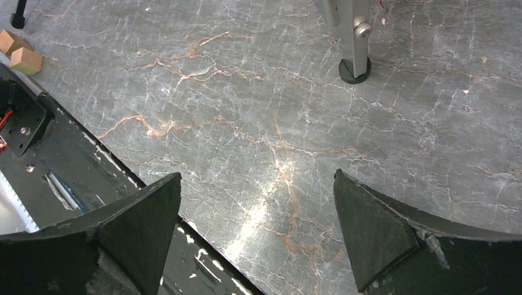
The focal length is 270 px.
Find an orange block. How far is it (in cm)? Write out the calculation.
Location: (26, 59)
Edge pixels: (21, 72), (30, 50)
Size in the image = sqrt((30 - 21)**2 + (72 - 50)**2) = 24 px
Actual size ~ 3.3 cm
Depth = focal length * actual size / size in the image = 270 * 3.3 / 24 = 37.1 cm
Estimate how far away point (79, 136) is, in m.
0.31
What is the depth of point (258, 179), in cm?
21.5
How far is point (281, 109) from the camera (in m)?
0.22
